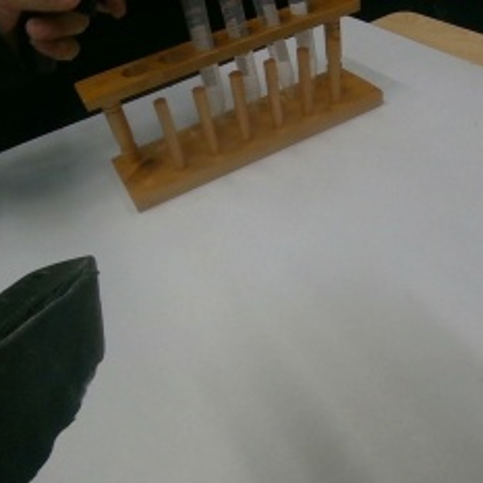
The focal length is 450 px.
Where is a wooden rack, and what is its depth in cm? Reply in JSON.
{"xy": [204, 150], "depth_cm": 37.5}
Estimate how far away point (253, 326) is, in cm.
26.7
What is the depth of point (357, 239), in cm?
30.4
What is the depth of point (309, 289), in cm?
28.0
